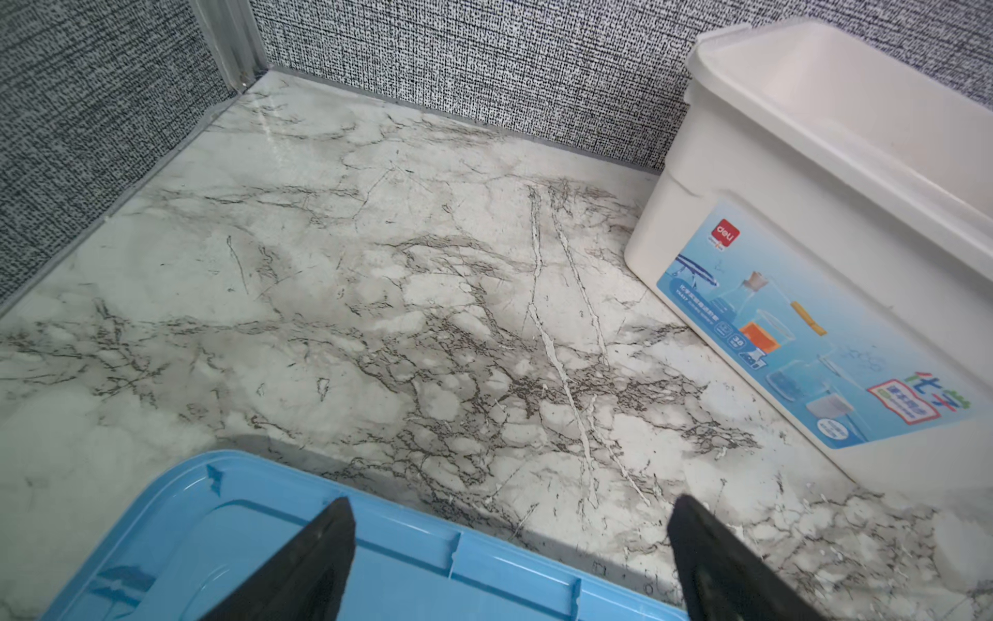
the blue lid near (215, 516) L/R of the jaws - Left.
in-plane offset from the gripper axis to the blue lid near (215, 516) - Left 16.2 cm / down 8.9 cm.
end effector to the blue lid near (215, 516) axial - 6.6 cm.
